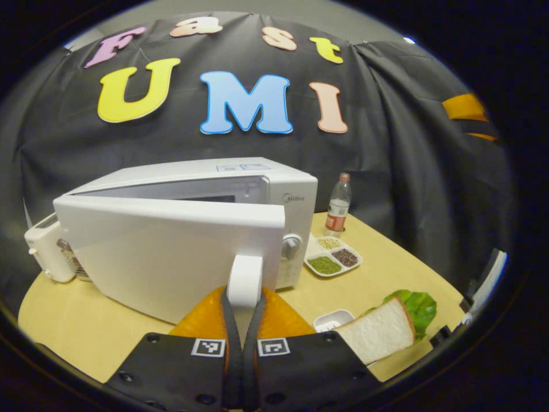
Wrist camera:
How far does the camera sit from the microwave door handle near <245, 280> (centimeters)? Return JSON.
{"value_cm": 11.9}
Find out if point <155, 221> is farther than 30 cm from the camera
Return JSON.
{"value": false}
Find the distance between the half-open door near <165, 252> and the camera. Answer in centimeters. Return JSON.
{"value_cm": 14.0}
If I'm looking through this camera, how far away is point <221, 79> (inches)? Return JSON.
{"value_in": 20.4}
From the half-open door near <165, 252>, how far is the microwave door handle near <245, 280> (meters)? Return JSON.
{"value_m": 0.082}
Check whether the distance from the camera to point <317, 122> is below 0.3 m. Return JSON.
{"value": false}
